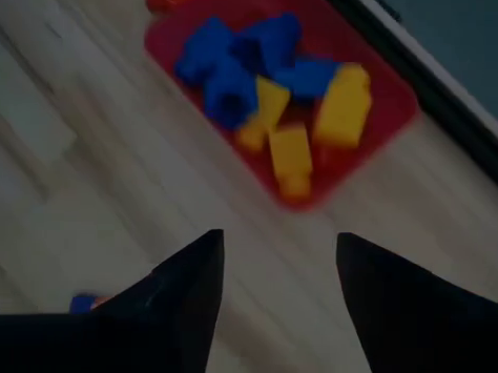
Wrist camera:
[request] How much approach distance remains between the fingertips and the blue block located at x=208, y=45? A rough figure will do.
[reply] The blue block located at x=208, y=45 is 22 cm ahead.
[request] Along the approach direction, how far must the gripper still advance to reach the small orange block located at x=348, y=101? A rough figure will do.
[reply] The small orange block located at x=348, y=101: 16 cm.
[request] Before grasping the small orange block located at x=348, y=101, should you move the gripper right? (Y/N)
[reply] Y
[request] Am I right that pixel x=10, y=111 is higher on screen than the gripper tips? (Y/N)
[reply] Y.
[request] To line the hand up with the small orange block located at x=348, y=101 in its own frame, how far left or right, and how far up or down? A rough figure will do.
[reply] Go 6 cm to the right and 3 cm up.
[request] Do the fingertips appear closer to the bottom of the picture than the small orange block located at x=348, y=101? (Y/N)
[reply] Y.
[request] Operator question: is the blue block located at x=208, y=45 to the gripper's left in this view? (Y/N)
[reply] Y
